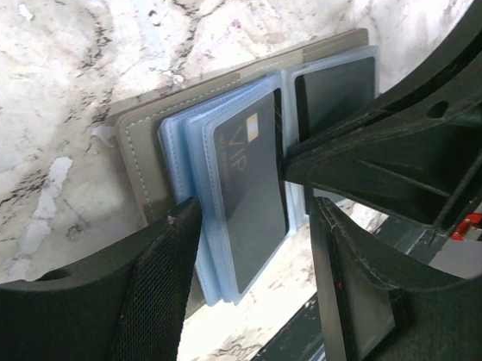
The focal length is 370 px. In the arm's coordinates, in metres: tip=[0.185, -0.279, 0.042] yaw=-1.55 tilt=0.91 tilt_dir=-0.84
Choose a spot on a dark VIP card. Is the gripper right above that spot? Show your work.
Dark VIP card: pixel (247, 136)
Going straight down, the gripper lands at: (230, 193)
Offset right in the image ≈ 0.013 m
Offset up in the image ≈ 0.022 m
Image right, in the arm's axes = (cos(yaw), sin(yaw)) = (cos(-1.55), sin(-1.55)) = (0.021, -1.000)
Image up, in the arm's axes = (-sin(yaw), cos(yaw)) = (1.000, 0.021)
Move = offset right × image right + offset up × image up = 0.013 × (0.021, -1.000) + 0.022 × (1.000, 0.021) = (0.022, -0.013) m
Target = tip + move = (0.185, -0.279) + (0.022, -0.013) = (0.207, -0.292) m
Distance to move = √(0.022² + (-0.013)²) = 0.026 m
Lined up (within 0.02 m)? 0.026 ≥ 0.02, so no
